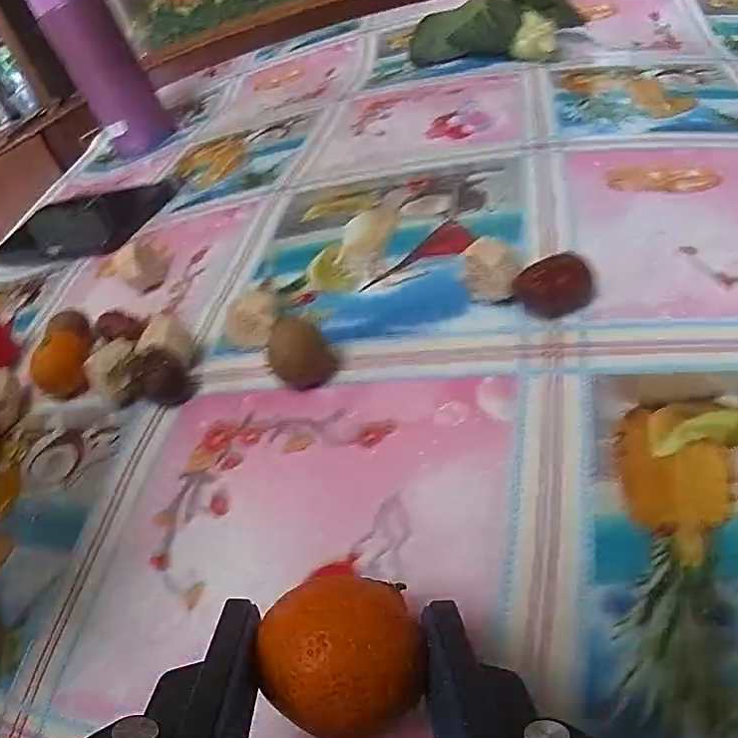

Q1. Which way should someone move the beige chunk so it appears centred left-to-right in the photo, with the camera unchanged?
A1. left

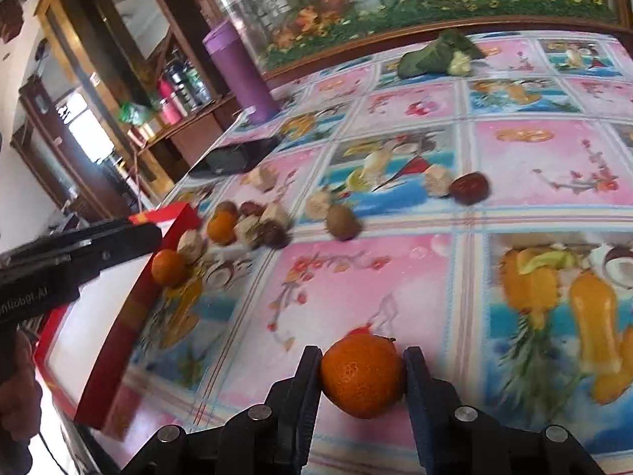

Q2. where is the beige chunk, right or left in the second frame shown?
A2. right

